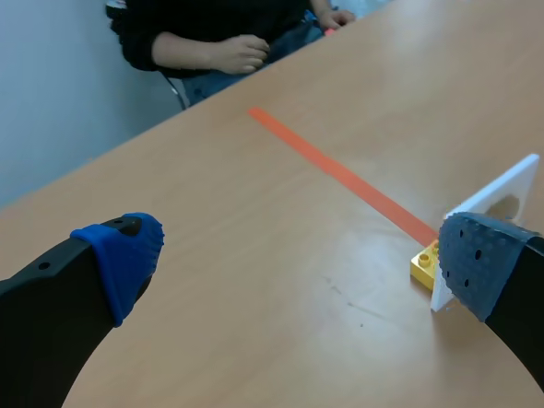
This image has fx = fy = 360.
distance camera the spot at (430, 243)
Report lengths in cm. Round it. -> 31 cm
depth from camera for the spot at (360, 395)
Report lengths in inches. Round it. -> 10 in
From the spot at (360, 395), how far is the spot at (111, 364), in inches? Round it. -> 8 in
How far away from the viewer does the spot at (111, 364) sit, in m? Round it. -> 0.31 m
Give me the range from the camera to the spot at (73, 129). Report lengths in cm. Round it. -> 88 cm
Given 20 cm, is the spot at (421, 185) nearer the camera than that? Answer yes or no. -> no
